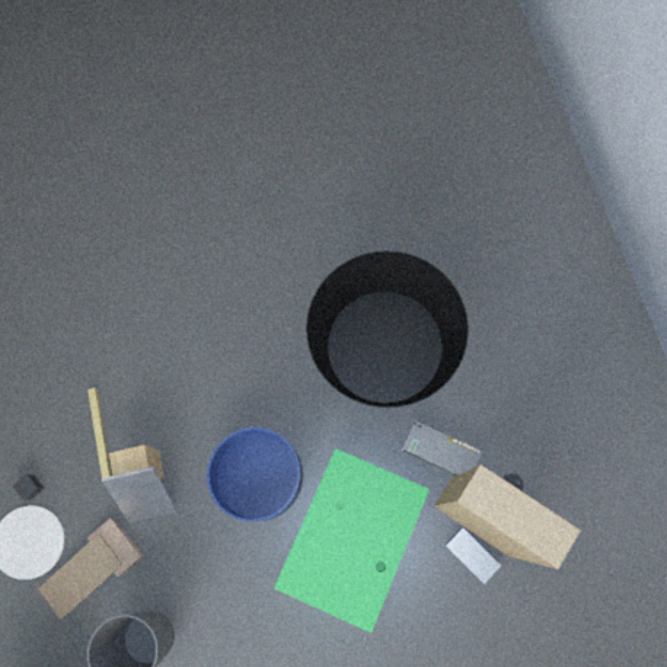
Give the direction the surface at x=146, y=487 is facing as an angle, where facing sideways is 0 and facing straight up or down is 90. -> Roughly 33°.
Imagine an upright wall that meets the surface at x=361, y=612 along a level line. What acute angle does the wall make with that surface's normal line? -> Roughly 0°.
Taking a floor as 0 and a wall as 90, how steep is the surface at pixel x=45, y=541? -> Roughly 0°.
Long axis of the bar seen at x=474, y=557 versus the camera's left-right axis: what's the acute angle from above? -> Roughly 45°.
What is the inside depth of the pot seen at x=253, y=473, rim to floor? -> Roughly 4.7 cm.
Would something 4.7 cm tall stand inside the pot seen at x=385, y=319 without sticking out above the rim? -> Yes.
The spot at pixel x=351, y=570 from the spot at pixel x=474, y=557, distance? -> Roughly 14.8 cm.
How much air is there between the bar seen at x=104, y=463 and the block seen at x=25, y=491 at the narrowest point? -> Roughly 7.5 cm.
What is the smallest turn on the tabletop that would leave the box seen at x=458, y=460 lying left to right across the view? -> Roughly 26°.
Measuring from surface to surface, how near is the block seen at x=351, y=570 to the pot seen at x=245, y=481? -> Roughly 2.1 cm.
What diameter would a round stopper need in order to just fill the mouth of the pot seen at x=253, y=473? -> Roughly 10.5 cm.
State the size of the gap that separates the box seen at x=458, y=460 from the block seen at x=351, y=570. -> Roughly 3.2 cm.
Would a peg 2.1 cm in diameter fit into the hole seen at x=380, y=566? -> No.
